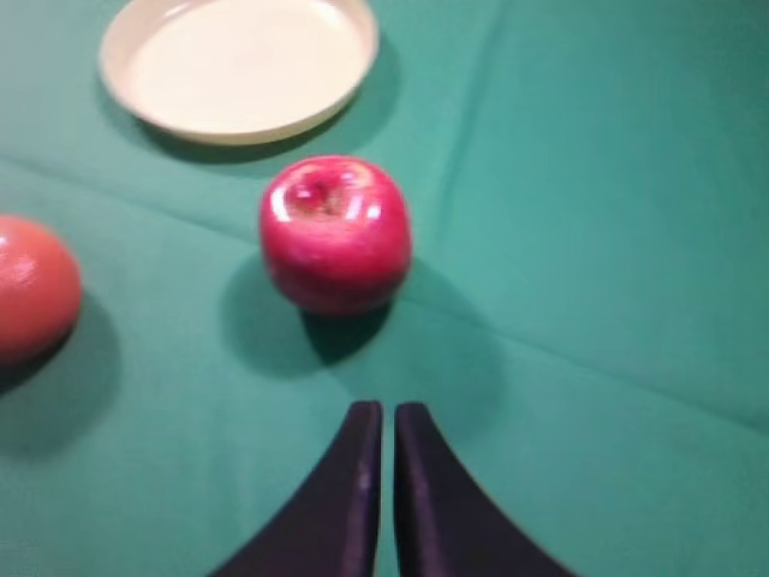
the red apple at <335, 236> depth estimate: 10 inches
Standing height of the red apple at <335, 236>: 3 inches
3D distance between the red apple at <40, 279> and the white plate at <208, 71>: 8 inches
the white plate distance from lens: 17 inches
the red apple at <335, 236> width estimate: 3 inches
